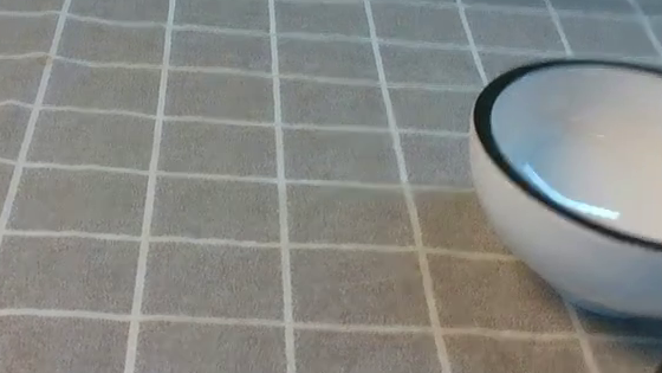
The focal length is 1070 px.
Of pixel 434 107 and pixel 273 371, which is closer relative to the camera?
pixel 273 371

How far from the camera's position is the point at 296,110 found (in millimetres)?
440

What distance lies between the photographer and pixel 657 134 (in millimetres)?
387

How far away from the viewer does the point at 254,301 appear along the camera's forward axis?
1.131ft

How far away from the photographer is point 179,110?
16.88 inches

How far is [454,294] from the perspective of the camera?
360 millimetres

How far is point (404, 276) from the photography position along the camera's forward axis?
364 millimetres

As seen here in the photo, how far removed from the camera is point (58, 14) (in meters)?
0.480

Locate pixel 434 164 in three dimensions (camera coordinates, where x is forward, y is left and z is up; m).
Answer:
(0.421, -0.041, 0.009)

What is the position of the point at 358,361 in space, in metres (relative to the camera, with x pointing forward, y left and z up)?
(0.329, -0.009, -0.054)

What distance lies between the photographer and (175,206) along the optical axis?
378 millimetres

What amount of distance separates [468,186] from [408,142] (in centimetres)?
3.4

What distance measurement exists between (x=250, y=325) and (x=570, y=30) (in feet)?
0.895

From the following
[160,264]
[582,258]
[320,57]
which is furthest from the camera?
[320,57]

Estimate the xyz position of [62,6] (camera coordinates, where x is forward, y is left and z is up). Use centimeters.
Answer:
(48.7, 12.3, 8.2)

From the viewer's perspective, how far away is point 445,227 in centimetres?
38.9

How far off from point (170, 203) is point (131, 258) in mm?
34

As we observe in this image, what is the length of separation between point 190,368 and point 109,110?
0.143 meters

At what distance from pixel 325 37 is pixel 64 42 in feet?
0.387

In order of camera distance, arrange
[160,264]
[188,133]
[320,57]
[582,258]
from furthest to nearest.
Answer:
[320,57] → [188,133] → [160,264] → [582,258]

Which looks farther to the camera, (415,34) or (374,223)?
(415,34)

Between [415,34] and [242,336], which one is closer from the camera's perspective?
[242,336]

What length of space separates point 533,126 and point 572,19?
7.33 inches
